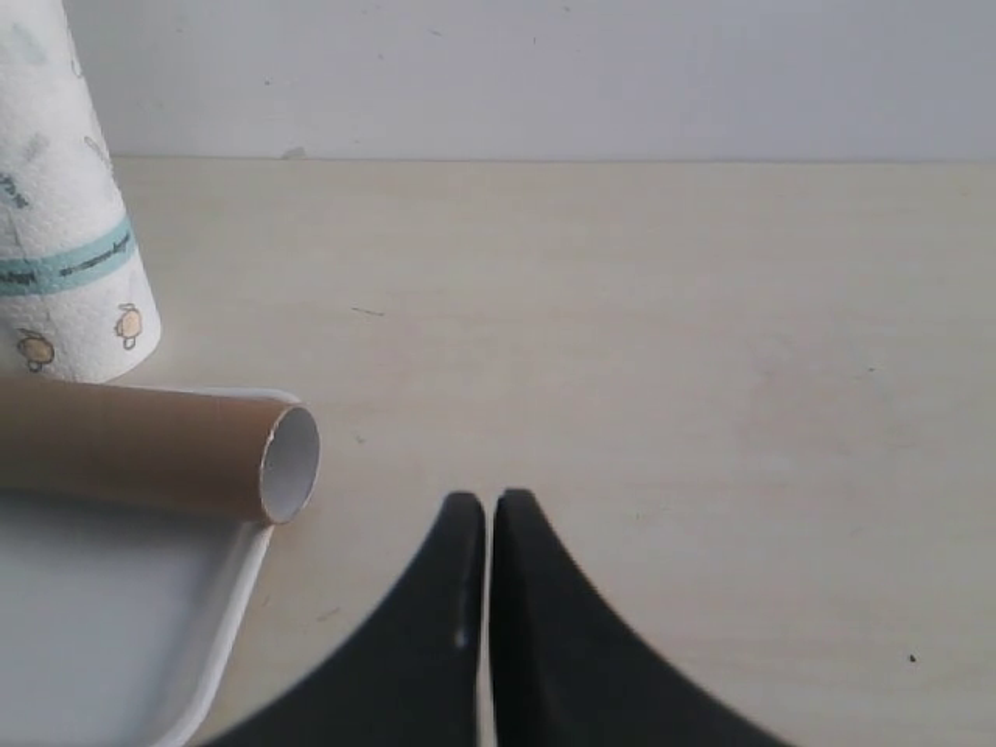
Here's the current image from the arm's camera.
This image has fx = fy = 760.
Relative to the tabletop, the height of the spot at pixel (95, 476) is 0.042m.
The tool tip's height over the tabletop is 0.169m.
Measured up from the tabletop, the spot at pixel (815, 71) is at 0.077m.
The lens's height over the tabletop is 0.266m.
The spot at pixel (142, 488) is 0.041m above the tabletop.
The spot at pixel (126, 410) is 0.059m above the tabletop.
